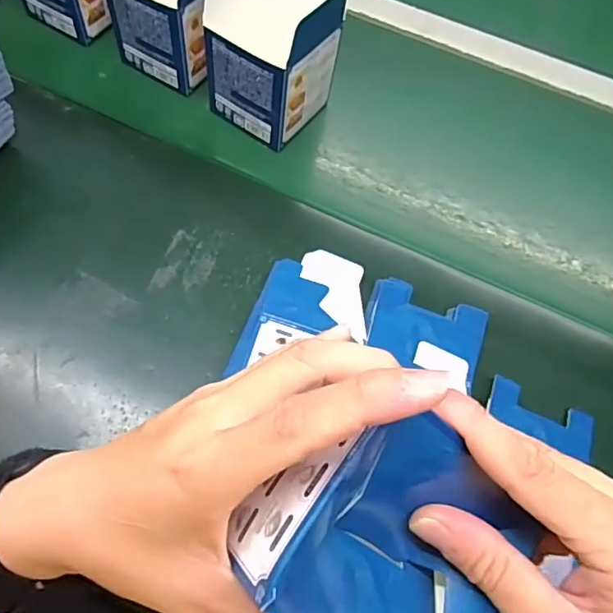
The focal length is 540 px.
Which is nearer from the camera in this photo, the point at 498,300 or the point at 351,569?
the point at 351,569

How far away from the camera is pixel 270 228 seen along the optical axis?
44.4 cm

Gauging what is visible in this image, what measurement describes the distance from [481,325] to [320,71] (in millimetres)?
249

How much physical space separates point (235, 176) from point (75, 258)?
149 mm

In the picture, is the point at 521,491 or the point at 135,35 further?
the point at 135,35

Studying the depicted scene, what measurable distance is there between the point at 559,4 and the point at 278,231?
42.7 cm

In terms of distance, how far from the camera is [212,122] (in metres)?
0.48

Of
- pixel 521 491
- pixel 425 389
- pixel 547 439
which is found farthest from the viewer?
pixel 547 439

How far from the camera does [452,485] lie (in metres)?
0.20

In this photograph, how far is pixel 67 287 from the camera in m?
0.41

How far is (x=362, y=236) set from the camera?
1.452 feet

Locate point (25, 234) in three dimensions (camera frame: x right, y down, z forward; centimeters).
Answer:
(-22.8, -5.9, 42.3)

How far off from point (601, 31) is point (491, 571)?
0.62m

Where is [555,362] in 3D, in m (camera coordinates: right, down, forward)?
(0.194, 0.043, 0.441)

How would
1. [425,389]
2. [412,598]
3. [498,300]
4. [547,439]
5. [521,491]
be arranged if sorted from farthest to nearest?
[498,300] → [547,439] → [412,598] → [521,491] → [425,389]

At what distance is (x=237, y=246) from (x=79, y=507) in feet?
0.90

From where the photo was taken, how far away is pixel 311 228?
0.44m

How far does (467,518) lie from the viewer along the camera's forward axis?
198 millimetres

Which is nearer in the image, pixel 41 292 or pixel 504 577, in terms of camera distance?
pixel 504 577

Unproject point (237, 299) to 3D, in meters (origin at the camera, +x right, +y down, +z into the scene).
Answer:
(-0.054, -0.006, 0.420)

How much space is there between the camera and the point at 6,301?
0.40m

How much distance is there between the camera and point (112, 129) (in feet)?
1.54
